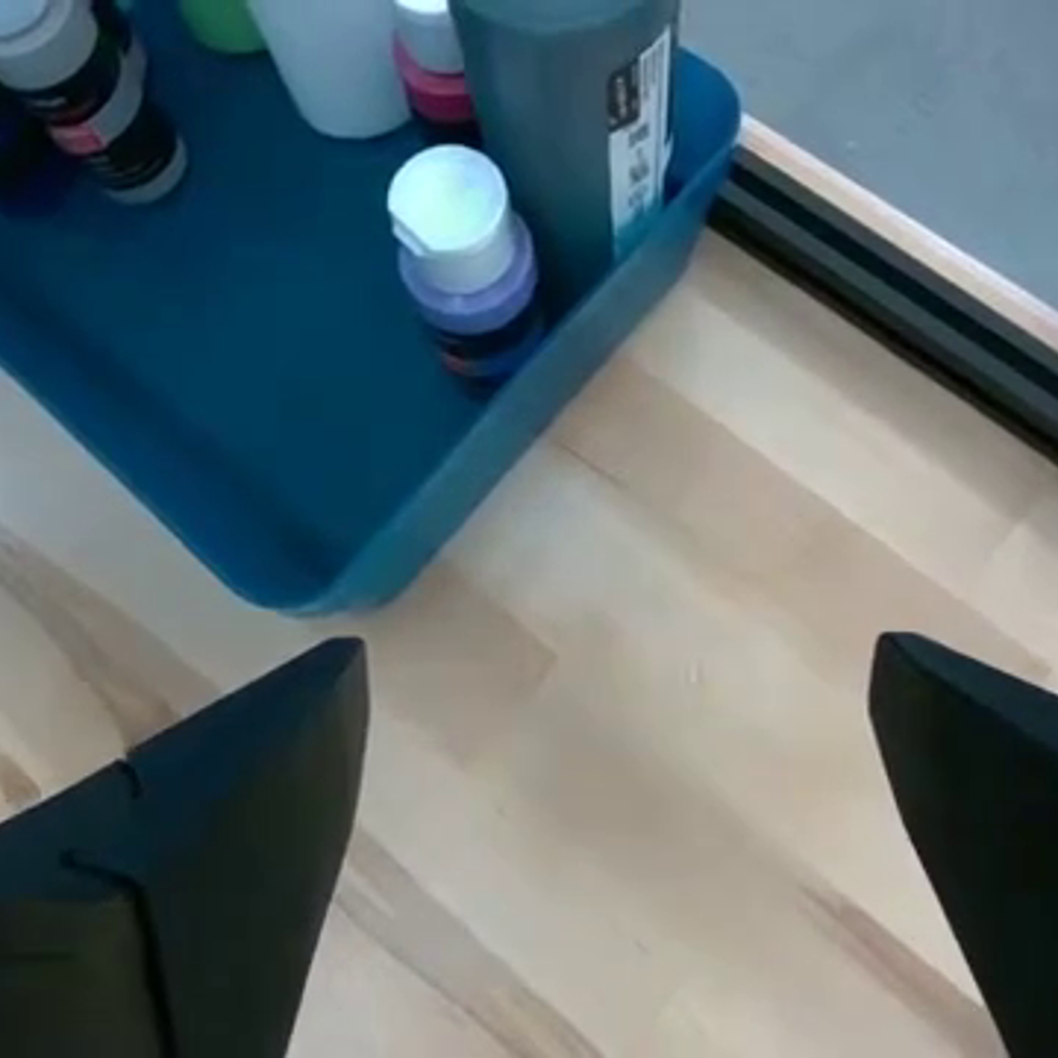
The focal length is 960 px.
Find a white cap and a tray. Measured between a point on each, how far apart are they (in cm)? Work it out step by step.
White cap: pixel (451, 207), depth ≈ 21.3 cm
Tray: pixel (201, 324), depth ≈ 32.4 cm
Difference in the image plane ≈ 9.7 cm
Depth difference = 32.4 − 21.3 = 11.1 cm
Total distance = √(difference in the image plane² + depth difference²) = √(9.7² + 11.1²) = 14.7 cm
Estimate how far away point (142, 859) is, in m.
0.061
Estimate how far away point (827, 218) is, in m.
0.293
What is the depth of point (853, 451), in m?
0.294
